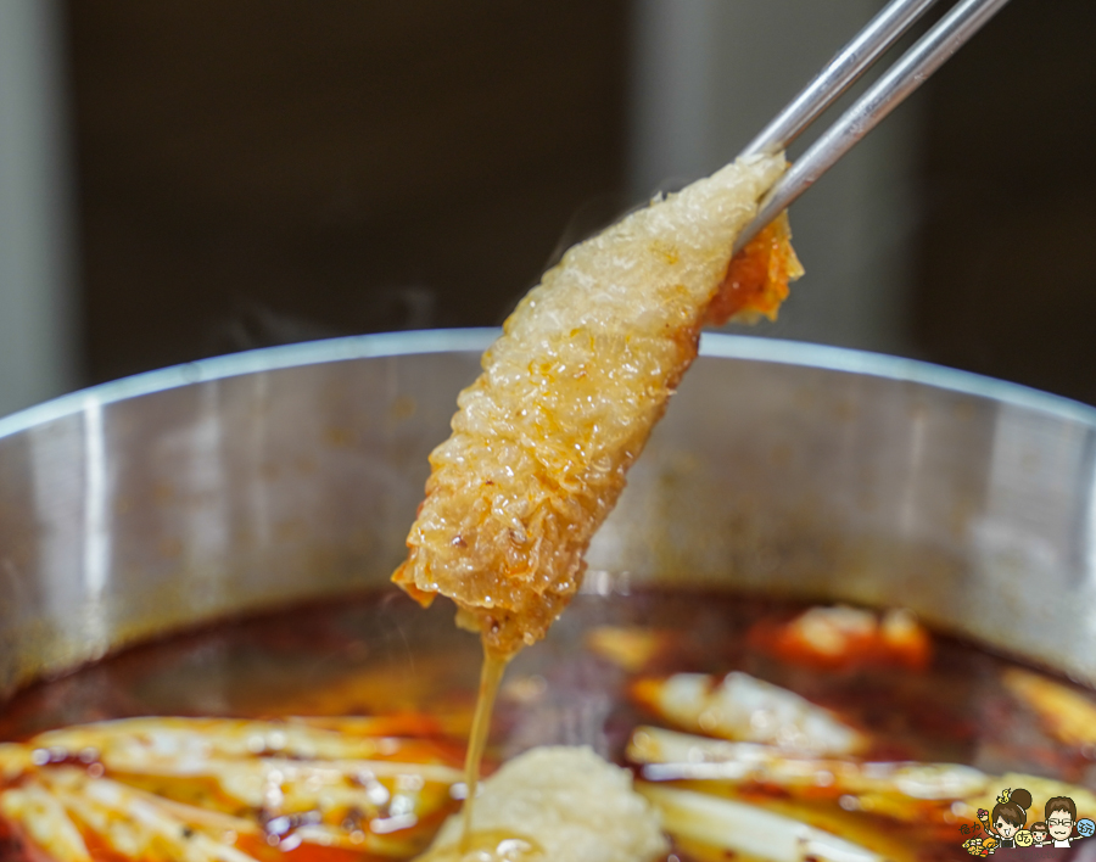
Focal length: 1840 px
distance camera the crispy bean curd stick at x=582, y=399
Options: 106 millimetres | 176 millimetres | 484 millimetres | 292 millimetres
292 millimetres
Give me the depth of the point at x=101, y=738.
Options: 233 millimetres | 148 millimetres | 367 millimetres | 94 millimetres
367 millimetres
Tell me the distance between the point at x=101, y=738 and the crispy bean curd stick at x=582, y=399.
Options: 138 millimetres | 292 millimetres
138 millimetres
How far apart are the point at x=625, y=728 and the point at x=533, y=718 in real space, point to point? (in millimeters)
20 millimetres.
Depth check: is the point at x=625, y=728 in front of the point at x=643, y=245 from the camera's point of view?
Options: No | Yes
No
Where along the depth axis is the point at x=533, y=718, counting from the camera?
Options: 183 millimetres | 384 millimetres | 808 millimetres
384 millimetres
